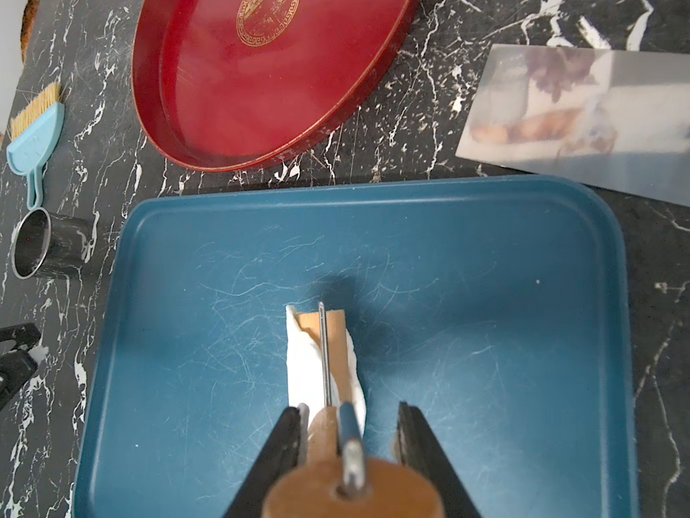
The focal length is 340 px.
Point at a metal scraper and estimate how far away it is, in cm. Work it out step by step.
Location: (641, 135)
Edges: (650, 198), (660, 53)
Span in the image = √((660 − 650)² + (198 − 53)²) = 145 px
Real span ≈ 6.9 cm
Distance from the camera = focal length × real span / span in the image = 340 × 6.9 / 145 = 16.2 cm
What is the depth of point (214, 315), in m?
0.252
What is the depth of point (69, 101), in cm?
41.8
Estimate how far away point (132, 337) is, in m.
0.286
